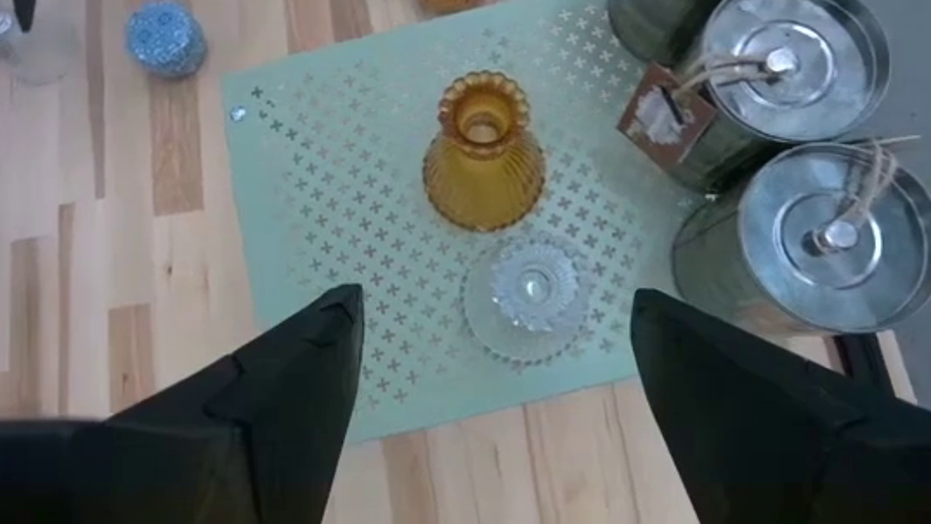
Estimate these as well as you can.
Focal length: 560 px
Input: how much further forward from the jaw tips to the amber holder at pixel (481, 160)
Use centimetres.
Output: 14.1
